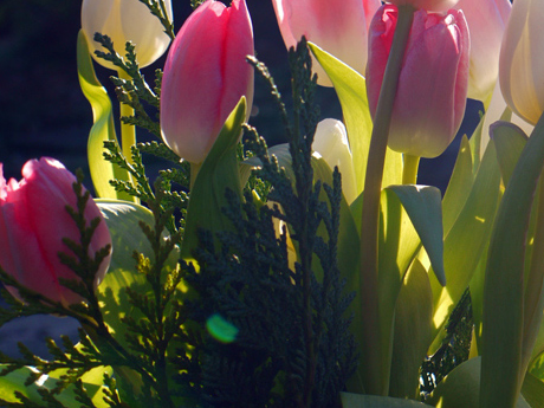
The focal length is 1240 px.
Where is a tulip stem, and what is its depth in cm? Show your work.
Location: (370, 217)
Edge pixels: (367, 390), (399, 7)
Apparent size = sqrt((399 - 367)^2 + (390 - 7)^2) = 384 px
Real size: about 12.3 cm
Distance from the camera = focal length * real size / apparent size = 1240 * 12.3 / 384 = 39.7 cm
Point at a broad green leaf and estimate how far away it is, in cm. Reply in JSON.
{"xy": [515, 267], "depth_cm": 38.4}
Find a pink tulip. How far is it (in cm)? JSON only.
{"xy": [206, 77], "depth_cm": 40.3}
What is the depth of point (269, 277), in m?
0.390
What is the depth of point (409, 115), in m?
0.393
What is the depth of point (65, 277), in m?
0.374
